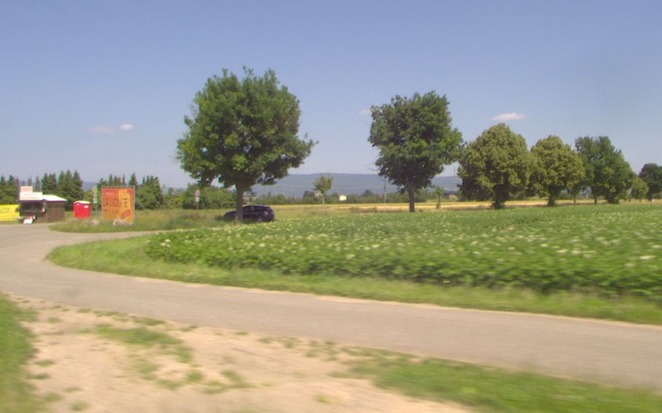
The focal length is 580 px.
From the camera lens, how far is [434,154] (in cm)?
5872

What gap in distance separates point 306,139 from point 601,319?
38.4 m

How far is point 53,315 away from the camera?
891 centimetres

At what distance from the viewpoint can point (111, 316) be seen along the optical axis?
860cm

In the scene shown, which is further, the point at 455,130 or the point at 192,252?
the point at 455,130

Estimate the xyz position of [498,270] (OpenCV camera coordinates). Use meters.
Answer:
(3.24, 1.18, 10.97)

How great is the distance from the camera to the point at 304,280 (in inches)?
456

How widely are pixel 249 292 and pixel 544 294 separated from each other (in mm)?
5441

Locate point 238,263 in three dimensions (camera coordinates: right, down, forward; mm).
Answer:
(-2396, 1419, 15090)

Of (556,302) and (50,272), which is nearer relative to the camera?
(556,302)

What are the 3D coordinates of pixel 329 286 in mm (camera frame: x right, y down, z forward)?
(-27, 1449, 10849)

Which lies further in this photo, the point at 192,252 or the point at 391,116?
the point at 391,116

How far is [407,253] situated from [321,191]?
46.0 meters

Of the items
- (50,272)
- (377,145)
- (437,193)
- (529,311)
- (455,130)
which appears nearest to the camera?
(529,311)

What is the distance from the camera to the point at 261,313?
8.67 metres

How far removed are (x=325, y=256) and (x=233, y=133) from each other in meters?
29.7

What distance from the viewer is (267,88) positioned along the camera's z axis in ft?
145

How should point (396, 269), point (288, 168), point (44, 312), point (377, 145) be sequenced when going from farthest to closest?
point (377, 145), point (288, 168), point (396, 269), point (44, 312)

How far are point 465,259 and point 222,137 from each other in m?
33.4

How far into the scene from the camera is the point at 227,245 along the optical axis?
54.1 feet

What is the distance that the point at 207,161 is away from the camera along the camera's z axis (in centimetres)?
4188

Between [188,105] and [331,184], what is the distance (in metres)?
17.6

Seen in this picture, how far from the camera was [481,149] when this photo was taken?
241ft
